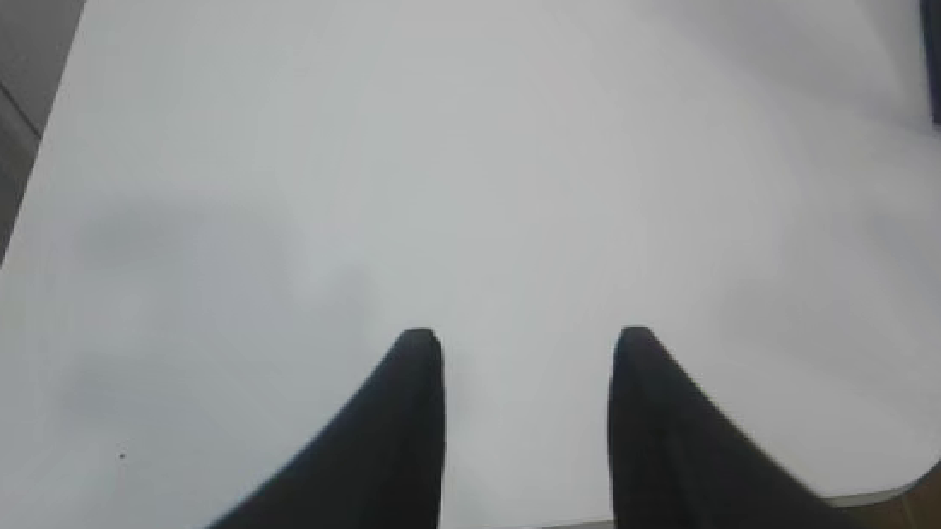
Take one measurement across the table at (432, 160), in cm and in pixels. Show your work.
True span: about 50.3 cm
Opposite edges: (25, 200), (926, 113)
Span in the image = sqrt((926 - 25)^2 + (200 - 113)^2) = 905 px
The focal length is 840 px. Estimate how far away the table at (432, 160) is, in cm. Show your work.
Distance from the camera = focal length * true span / span in the image = 840 * 50.3 / 905 = 46.7 cm
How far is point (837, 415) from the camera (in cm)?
38.2
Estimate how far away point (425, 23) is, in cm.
53.7
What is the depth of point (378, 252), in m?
0.434
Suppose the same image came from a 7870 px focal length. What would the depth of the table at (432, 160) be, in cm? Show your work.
Distance from the camera = focal length * true span / span in the image = 7870 * 50.3 / 905 = 437.4 cm
